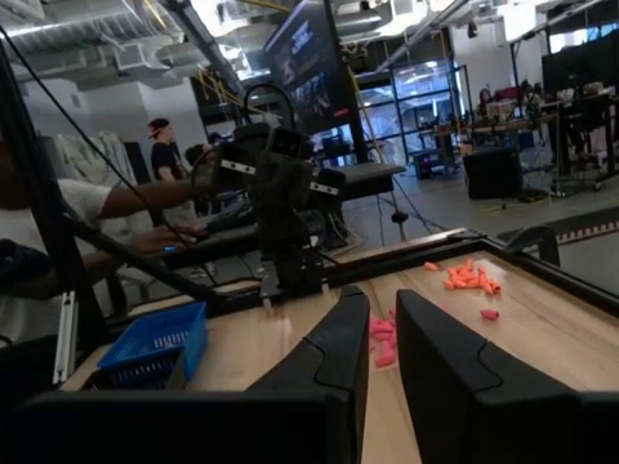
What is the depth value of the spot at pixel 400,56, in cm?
505.8 cm
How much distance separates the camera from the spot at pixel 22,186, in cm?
67.7 cm
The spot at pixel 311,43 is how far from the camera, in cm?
139.8 cm
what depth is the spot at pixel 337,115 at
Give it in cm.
131.6 cm
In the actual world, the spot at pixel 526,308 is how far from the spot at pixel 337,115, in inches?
37.1 in
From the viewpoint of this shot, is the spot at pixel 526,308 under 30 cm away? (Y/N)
N
